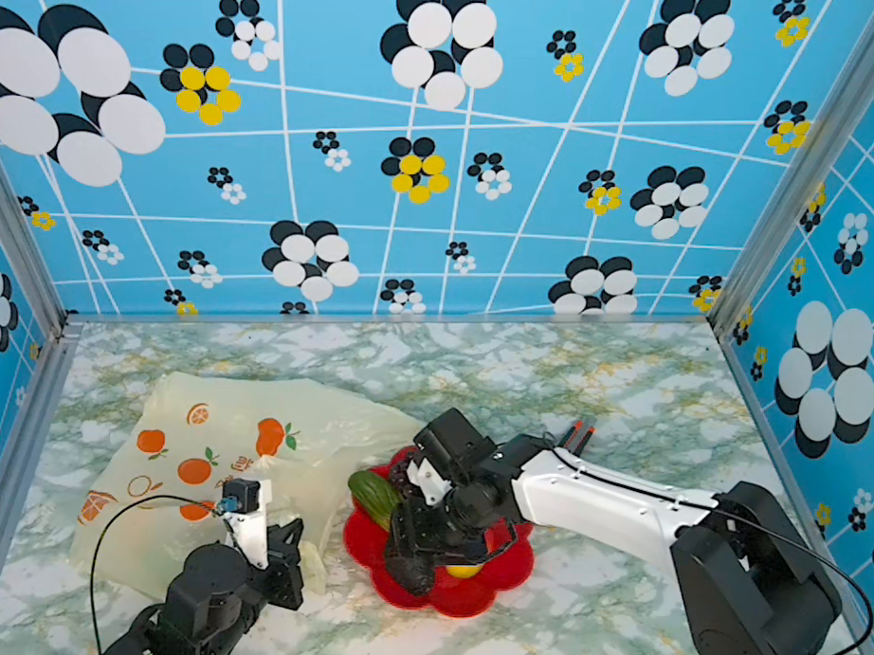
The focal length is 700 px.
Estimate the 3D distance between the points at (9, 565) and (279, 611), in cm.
38.0
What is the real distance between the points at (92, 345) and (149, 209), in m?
0.262
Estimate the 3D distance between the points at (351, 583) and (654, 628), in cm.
39.1
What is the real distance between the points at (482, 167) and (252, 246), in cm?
39.1
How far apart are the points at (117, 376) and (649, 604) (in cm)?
86.4
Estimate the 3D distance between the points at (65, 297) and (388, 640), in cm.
81.6
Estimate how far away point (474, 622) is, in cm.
88.7
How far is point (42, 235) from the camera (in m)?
1.136
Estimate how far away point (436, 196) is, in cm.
109.4
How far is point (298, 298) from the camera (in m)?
1.250
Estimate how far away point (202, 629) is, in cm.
62.4
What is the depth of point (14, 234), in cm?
109.8
